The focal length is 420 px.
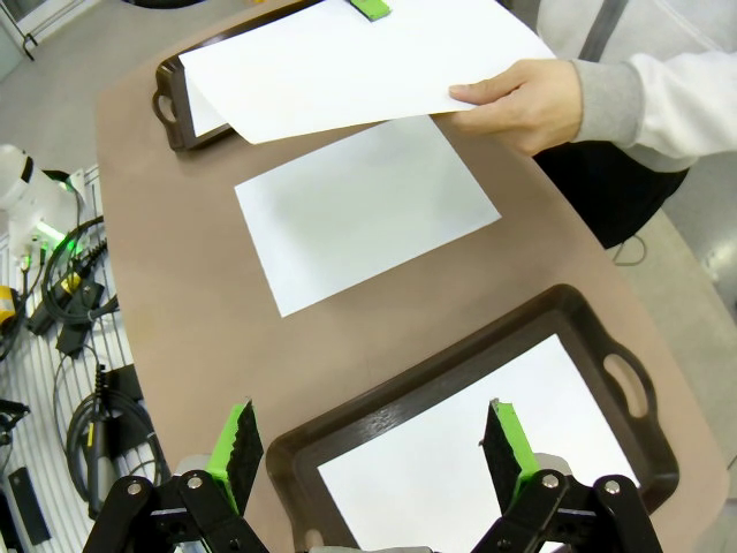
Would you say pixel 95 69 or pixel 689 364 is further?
pixel 95 69

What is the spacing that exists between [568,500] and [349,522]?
0.350 metres

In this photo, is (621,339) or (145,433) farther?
(145,433)

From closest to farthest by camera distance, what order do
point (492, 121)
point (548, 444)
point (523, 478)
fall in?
point (523, 478), point (492, 121), point (548, 444)

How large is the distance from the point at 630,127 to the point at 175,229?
563 millimetres

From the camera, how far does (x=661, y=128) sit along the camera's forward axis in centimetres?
30.4

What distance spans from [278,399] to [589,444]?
0.350 meters

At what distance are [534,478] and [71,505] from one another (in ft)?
2.633

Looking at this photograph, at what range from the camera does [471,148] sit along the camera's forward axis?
1.780 ft

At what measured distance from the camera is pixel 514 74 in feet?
1.022

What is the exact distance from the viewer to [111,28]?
7.575 feet

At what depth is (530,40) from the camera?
36.0 cm

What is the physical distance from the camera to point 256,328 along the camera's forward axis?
0.474 metres

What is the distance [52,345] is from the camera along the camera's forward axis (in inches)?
25.28

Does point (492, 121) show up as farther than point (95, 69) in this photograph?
No

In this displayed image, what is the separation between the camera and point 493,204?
50.8cm

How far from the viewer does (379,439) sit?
0.412 metres

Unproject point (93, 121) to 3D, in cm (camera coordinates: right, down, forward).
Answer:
(-157.4, -93.8, 188.2)

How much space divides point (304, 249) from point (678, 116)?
1.469 feet

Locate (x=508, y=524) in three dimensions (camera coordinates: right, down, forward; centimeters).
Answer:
(3.4, 5.9, 8.6)

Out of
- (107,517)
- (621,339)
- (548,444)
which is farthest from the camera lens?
(621,339)

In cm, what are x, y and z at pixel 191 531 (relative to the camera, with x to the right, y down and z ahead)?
(-5.2, 7.2, 9.9)

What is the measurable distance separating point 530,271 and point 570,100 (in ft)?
0.727
